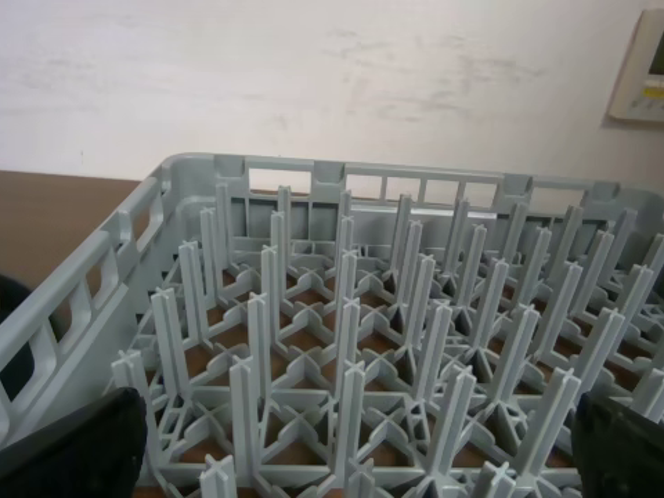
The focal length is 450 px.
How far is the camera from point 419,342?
1.118 ft

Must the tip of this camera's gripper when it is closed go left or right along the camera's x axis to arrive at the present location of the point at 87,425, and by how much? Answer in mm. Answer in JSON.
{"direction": "left", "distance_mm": 47}

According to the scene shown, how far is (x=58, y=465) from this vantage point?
0.234ft

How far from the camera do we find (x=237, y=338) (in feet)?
1.147

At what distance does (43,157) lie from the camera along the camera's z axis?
61.6 cm

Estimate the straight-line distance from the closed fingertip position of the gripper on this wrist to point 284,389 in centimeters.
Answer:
22.0

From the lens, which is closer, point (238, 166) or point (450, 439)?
point (450, 439)

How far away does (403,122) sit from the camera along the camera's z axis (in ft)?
1.875

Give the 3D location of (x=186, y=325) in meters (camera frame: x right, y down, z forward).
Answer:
(-0.110, 0.058, 0.348)

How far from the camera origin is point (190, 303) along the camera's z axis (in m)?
0.335

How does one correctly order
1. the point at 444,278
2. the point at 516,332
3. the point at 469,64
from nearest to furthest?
the point at 516,332
the point at 444,278
the point at 469,64

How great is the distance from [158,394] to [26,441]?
23.9 centimetres

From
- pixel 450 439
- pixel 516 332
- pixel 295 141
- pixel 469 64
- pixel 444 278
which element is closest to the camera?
pixel 450 439

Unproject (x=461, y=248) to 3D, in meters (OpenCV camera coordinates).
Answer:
(0.123, -0.001, 0.419)

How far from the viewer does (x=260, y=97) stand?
56.4cm

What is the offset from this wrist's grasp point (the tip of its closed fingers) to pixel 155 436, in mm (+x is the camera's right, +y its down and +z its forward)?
(-104, 71, 162)

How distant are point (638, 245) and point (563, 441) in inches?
10.71

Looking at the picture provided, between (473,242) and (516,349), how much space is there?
0.347 feet

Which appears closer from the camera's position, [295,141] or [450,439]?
[450,439]

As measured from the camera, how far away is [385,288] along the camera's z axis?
41.9cm

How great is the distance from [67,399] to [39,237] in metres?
0.299

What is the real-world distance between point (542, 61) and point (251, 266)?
42.3 centimetres

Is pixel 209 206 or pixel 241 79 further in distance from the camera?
pixel 241 79

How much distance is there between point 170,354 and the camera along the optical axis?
27.7 centimetres

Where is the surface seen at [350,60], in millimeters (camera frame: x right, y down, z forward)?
(23, -227, 537)

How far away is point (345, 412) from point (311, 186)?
0.822 ft

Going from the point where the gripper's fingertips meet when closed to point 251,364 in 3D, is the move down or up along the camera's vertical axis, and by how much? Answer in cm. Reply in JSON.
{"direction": "down", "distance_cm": 2.5}
